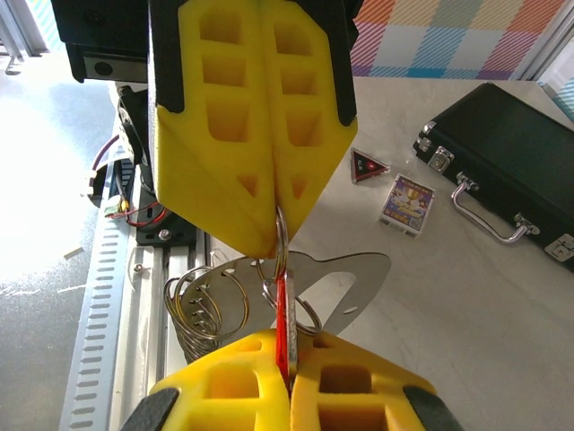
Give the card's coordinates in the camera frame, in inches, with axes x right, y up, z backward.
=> (6.8, 0.9, -19.3)
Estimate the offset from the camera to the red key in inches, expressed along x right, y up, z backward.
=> (0.0, -1.0, -3.1)
